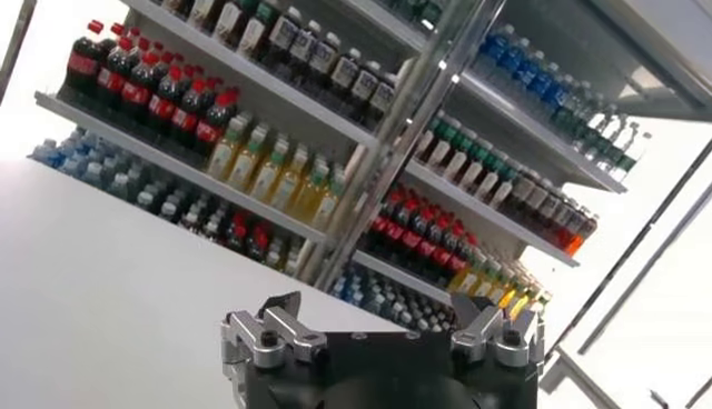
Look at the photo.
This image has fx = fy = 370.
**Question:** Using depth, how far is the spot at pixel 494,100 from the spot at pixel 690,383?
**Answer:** Roughly 2.90 m in a straight line.

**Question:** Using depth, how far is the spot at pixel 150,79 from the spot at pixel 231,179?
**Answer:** Roughly 0.36 m in a straight line.

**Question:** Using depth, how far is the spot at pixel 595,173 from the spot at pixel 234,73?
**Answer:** Roughly 1.43 m in a straight line.

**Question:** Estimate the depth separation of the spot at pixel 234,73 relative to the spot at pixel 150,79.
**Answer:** It's 0.30 m farther away.

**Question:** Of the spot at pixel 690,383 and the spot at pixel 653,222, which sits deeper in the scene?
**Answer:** The spot at pixel 690,383.

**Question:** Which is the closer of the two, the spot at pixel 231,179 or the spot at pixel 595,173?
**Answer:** The spot at pixel 231,179, it seems.

